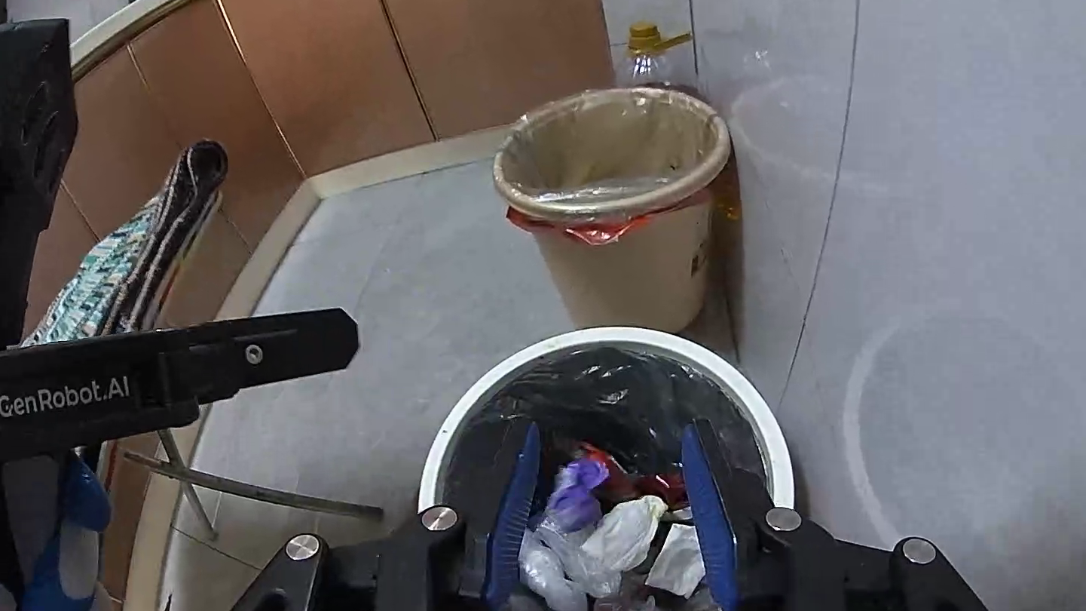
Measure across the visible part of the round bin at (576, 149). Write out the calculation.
Real size ≈ 21.7 cm
Edge pixels: (508, 202), (711, 212)
Apparent size = sqrt((711 - 508)^2 + (212 - 202)^2) = 203 px
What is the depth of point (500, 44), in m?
0.826
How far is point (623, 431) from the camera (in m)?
0.395
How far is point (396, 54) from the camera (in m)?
0.819
